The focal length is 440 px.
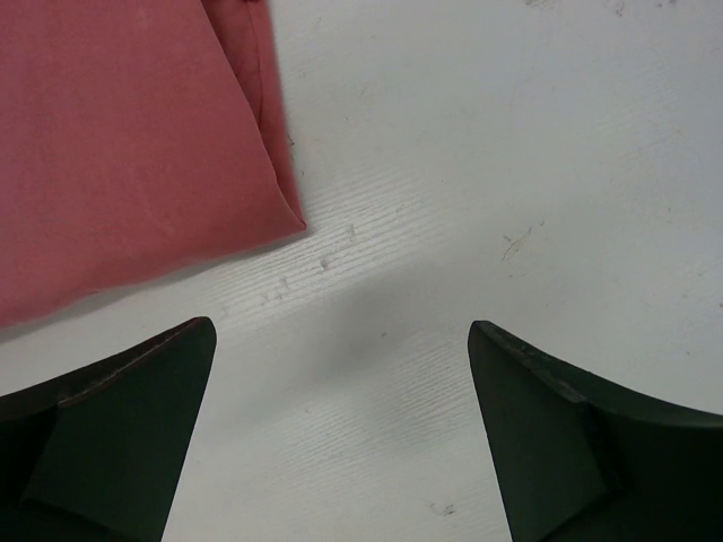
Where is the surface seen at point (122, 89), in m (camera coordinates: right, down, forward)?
(-0.131, -0.105, 0.244)

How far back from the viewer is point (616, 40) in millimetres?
296

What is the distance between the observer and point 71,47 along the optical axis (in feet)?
0.800

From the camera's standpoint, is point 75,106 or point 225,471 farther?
point 225,471

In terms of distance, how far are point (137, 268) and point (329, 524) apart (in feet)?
0.702

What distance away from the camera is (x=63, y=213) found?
0.806ft

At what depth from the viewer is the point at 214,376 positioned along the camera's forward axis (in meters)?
0.306

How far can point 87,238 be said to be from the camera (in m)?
0.244

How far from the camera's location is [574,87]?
0.297 metres

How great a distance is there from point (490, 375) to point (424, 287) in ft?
0.578

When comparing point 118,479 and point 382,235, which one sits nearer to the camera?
point 118,479

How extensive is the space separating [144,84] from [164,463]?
21.4cm

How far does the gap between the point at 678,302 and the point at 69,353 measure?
424 mm

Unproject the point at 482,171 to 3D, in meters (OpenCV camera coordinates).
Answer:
(0.086, -0.073, 0.299)

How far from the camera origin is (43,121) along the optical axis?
0.812 feet

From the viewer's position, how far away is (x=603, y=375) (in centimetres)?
30.0

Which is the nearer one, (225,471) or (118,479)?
(118,479)

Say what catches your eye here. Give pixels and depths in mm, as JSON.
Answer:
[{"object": "folded dusty rose-red t-shirt", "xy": [124, 147], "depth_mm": 244}]
